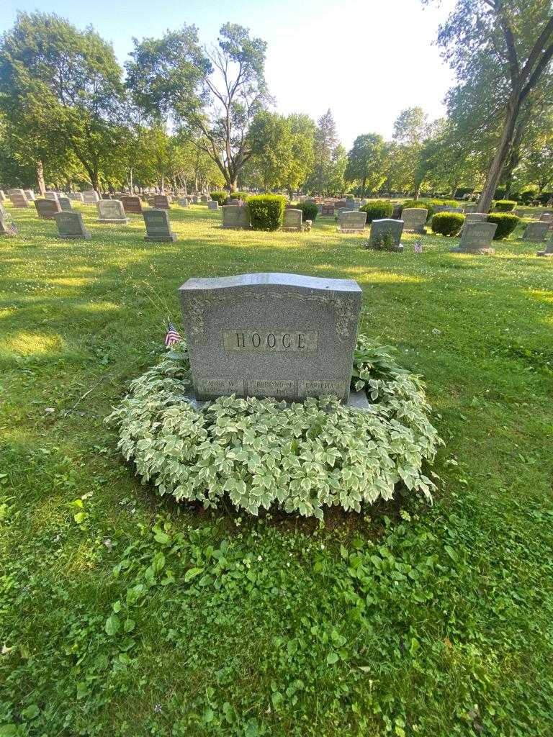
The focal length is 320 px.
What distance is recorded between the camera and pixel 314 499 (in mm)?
2453

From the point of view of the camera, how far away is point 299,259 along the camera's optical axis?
10766 mm

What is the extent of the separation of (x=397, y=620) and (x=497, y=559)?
916mm

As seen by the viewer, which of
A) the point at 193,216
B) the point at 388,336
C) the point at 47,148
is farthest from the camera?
the point at 47,148

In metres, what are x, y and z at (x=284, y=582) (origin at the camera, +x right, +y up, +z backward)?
(0.05, -1.41, -2.10)

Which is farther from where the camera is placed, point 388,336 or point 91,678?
point 388,336

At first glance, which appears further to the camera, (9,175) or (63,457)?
(9,175)

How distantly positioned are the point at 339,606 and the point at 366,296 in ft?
20.8

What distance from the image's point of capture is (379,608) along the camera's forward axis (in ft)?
6.53

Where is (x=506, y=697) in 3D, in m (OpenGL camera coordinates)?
(1.18, -1.68, -1.63)

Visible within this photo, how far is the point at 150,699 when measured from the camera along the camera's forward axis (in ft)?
5.25

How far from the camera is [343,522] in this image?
2523 millimetres

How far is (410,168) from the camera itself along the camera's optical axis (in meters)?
47.8

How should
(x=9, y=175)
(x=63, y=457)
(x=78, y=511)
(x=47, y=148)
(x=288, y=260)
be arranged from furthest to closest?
(x=9, y=175)
(x=47, y=148)
(x=288, y=260)
(x=63, y=457)
(x=78, y=511)

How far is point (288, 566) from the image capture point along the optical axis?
2211 millimetres

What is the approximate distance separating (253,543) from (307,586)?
1.54ft

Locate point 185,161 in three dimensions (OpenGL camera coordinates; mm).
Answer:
(-15185, 34512, -53250)

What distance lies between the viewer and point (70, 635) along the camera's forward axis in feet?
5.94

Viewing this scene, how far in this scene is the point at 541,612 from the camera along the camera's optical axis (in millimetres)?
1973

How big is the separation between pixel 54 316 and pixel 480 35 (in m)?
27.3

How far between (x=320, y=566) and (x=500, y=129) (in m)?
32.2

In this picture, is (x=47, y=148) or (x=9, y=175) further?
(x=9, y=175)

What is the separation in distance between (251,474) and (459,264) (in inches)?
453
